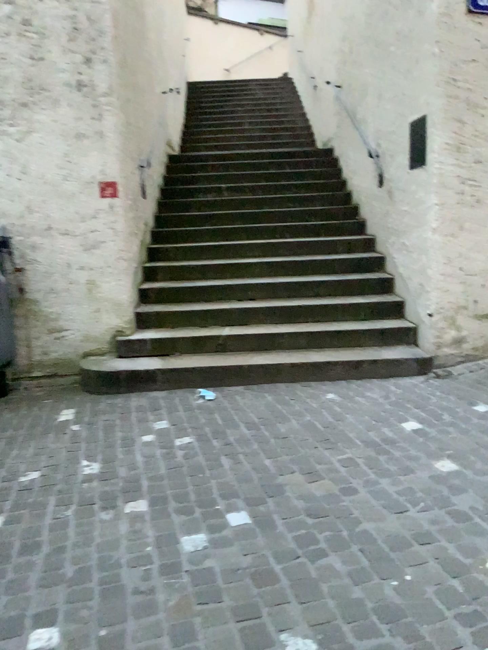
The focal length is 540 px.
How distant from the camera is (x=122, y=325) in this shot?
4449mm

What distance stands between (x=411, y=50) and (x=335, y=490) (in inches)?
139

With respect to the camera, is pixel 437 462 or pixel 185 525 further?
pixel 437 462

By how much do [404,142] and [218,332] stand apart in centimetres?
223

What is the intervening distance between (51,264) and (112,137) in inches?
44.9

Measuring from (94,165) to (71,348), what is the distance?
4.92ft

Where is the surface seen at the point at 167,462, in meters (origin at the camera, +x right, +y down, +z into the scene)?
(-0.41, 0.78, 2.91)

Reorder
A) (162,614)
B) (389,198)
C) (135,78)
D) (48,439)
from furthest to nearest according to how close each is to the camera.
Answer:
(389,198) → (135,78) → (48,439) → (162,614)

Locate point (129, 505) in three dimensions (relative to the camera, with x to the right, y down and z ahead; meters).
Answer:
(-0.53, 0.88, 2.51)

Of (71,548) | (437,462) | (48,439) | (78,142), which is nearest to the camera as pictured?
(71,548)

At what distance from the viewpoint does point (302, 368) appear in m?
4.13

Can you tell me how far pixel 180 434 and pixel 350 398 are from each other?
1199 millimetres

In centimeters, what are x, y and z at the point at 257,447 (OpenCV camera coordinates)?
(8, 73, 303)

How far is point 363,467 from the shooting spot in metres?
2.74

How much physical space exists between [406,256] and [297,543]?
3.14 meters

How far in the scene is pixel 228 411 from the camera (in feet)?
11.7

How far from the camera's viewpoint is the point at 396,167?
4715 millimetres

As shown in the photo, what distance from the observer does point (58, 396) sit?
405cm

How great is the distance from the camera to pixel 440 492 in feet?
8.11

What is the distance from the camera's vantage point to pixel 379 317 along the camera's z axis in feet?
15.2

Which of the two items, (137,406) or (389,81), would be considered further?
(389,81)

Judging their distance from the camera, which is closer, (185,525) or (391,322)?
(185,525)

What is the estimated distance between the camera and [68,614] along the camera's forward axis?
6.13ft
